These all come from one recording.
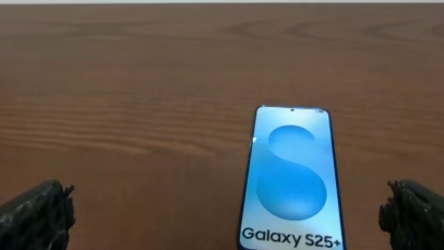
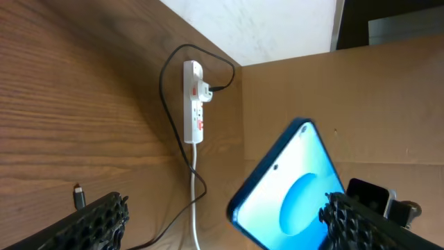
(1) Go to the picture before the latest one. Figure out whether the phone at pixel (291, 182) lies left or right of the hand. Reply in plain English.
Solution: With the gripper as reference, the phone at pixel (291, 182) sits to the right.
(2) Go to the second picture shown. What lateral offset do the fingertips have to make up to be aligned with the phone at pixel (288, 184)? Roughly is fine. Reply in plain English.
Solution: With respect to the gripper tips, the lateral displacement of the phone at pixel (288, 184) is 4 cm to the right.
